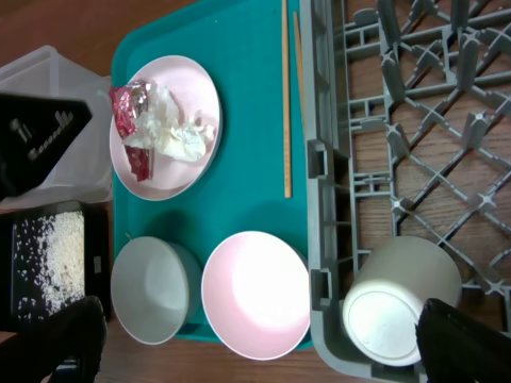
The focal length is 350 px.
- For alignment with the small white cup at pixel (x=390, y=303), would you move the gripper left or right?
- right
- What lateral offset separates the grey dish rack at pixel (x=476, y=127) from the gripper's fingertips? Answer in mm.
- right by 139 mm
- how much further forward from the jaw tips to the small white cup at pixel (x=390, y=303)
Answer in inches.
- 3.5 in
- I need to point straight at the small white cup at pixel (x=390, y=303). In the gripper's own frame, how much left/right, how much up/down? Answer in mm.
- right by 78 mm, then down by 78 mm
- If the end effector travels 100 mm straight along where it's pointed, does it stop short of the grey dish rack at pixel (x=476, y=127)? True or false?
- true
